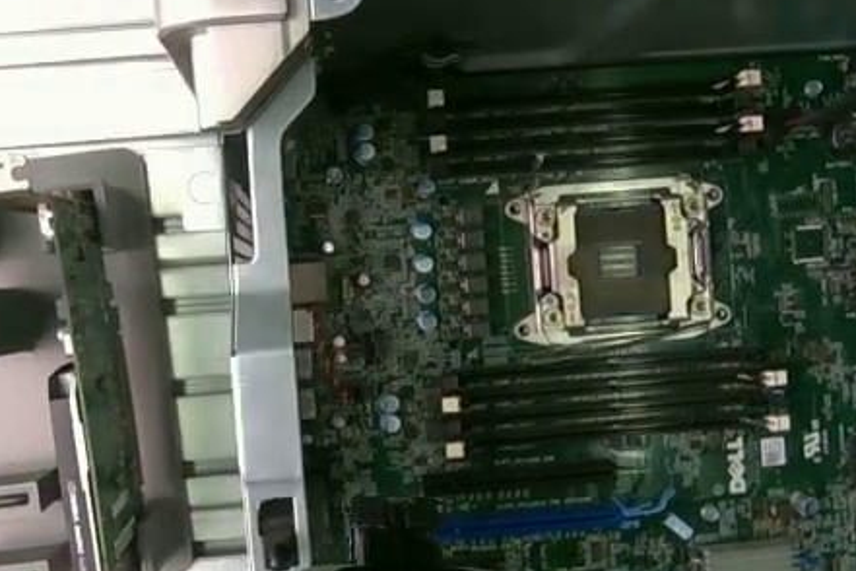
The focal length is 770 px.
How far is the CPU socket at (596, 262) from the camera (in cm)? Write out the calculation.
Real size ≈ 8.4 cm
Opposite edges: (532, 267), (711, 254)
Size in pixels = √((711 - 532)² + (267 - 254)²) = 179 px
Depth = focal length · real size / size in pixels = 770 · 8.4 / 179 = 36.1 cm
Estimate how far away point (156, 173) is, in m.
0.370
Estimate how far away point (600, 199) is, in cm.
35.4
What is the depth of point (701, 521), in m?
0.358
